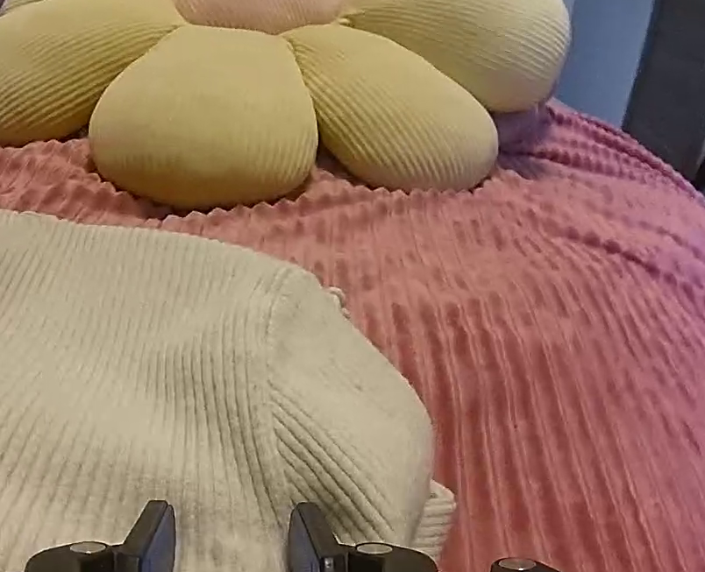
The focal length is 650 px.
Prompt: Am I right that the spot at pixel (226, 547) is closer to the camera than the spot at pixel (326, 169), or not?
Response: Yes

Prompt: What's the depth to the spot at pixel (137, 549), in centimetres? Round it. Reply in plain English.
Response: The spot at pixel (137, 549) sits 10 cm from the camera.

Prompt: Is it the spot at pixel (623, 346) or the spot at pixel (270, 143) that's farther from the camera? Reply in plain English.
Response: When the spot at pixel (623, 346) and the spot at pixel (270, 143) are compared by camera distance, the farther is the spot at pixel (270, 143).

